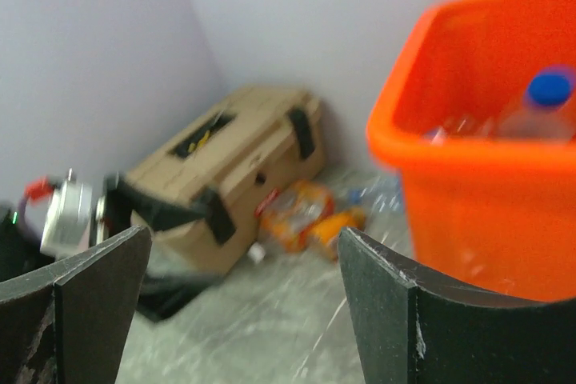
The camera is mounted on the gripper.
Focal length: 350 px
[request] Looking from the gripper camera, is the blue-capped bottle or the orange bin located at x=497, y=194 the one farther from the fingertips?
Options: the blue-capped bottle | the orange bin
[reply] the blue-capped bottle
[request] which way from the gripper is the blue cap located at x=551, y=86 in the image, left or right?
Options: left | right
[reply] right
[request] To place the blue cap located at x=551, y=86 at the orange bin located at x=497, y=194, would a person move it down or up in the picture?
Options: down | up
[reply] down
